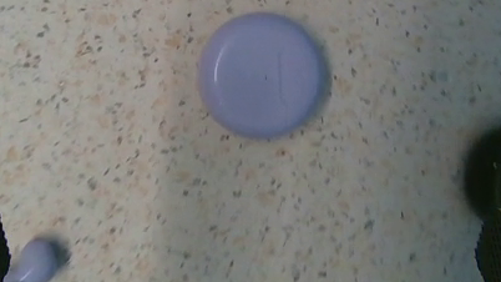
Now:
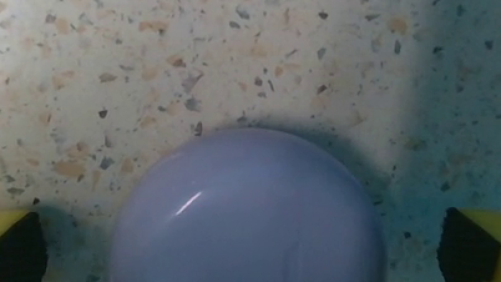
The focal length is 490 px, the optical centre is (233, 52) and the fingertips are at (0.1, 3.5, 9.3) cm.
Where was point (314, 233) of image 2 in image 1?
[289, 47]
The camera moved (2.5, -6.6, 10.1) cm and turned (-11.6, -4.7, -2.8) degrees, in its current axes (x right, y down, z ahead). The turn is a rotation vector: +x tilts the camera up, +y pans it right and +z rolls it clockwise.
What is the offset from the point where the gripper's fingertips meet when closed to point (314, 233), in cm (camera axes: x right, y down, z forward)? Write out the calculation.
Match in image 1: (289, 47)
Lens distortion: small
Corrected for the turn = (289, 47) rotated by (11.6, 4.7, 2.8) degrees = (335, -51)
Shift in y = -51 - 233 = -284 px
Pixels from centre = -51 - 52 = -103 px
Depth = (focal length * move down - pixels from centre * move ahead) / shift = (490 * (-6.6) - (-103) * 10.1) / (-284) = (-3234 - (-1040.3)) / (-284) = -2193.7 / (-284) = 7.7 cm
Right of the camera = (x - centre x) * depth / focal length = (314 - 233) * 7.7 / 490 = 1.3 cm
Down from the camera = (y - centre y) * depth / focal length = (233 - 52) * 7.7 / 490 = 2.8 cm
From the fingertips = (right, down, depth) - fingertips = (1.3, 2.8, 7.7) - (0.1, 3.5, 9.3) = (1.2, -0.7, -1.6) cm
Is that point where the fingertips would close? maybe
